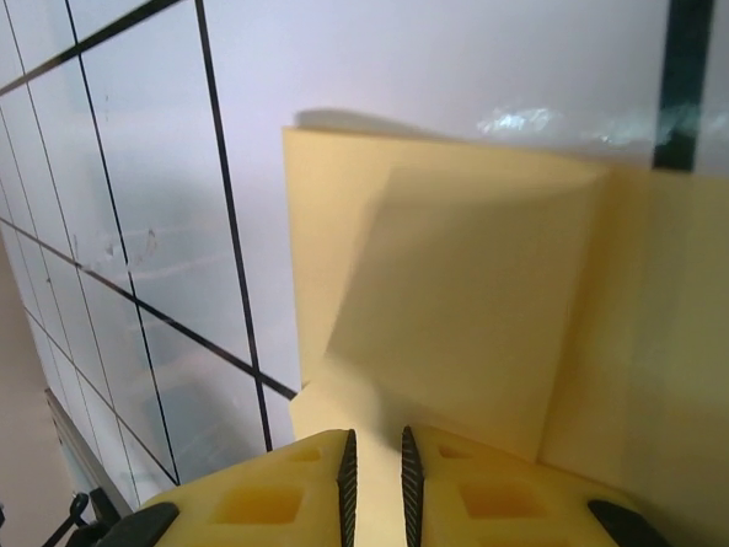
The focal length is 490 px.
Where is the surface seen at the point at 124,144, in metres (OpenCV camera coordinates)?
(-0.084, -0.045, 0.170)

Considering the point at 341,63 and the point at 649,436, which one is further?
the point at 341,63

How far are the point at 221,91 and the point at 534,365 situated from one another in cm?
9.2

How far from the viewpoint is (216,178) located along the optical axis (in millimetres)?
127

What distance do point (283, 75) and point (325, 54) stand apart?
0.53 inches

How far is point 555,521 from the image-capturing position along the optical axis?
0.190ft

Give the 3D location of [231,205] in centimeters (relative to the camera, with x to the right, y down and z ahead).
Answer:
(-3.4, -1.7, 12.5)

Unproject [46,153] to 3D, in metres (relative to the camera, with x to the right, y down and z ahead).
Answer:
(-0.174, -0.066, 0.265)

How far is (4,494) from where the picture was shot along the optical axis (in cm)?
59.8

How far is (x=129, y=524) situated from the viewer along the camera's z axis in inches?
2.35

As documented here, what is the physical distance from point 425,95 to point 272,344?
80 mm

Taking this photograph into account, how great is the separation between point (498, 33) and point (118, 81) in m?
0.143

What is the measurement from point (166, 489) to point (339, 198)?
24.2 centimetres

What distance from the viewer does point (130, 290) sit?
21.2 centimetres

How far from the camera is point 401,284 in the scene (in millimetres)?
85

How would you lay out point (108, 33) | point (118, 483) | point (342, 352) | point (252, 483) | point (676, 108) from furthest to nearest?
point (118, 483)
point (108, 33)
point (342, 352)
point (252, 483)
point (676, 108)

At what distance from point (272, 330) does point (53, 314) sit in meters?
0.352

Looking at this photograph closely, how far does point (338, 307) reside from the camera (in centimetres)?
10.0

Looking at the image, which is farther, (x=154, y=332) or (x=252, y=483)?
(x=154, y=332)

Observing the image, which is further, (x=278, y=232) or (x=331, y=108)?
(x=278, y=232)

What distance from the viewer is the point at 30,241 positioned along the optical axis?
384 mm

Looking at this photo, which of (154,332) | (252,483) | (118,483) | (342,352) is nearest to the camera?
(252,483)

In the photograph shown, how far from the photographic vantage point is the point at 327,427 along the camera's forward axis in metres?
0.115
